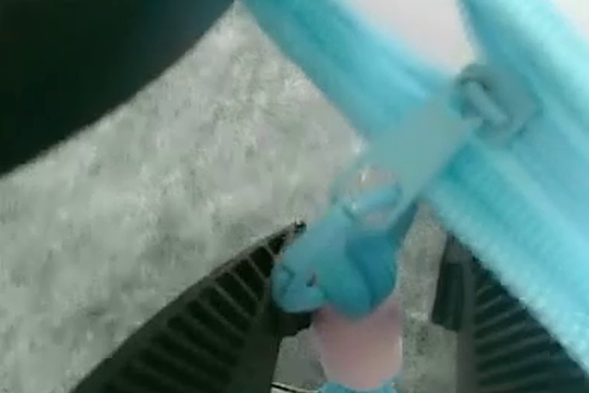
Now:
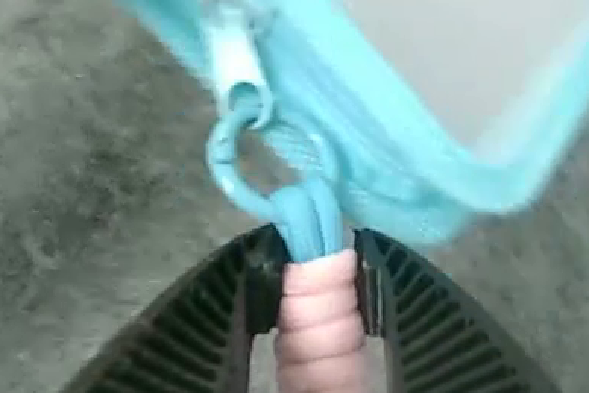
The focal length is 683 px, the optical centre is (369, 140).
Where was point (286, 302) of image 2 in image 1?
moved
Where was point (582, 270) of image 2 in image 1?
out of view
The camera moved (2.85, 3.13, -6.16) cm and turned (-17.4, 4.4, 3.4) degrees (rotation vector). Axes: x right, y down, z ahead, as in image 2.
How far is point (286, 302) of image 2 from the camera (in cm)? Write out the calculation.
Match in image 1: it moved, so can't triangulate
Depth ≈ 12.3 cm
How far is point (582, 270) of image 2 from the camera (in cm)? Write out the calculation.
Match in image 1: out of view, so can't triangulate
Depth ≈ 24.7 cm
